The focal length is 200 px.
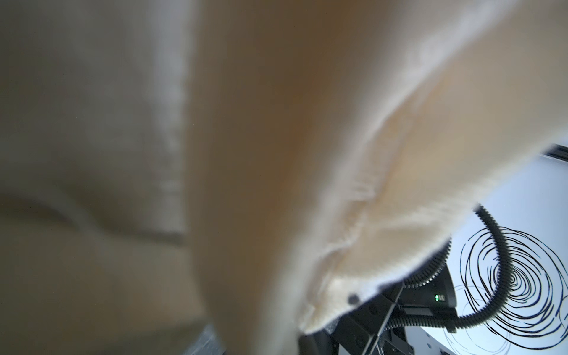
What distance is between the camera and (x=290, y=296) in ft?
0.312

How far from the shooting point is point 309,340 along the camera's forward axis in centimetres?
6.2

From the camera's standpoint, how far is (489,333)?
1.808ft

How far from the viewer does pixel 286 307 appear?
93 mm

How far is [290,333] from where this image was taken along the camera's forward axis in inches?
3.62
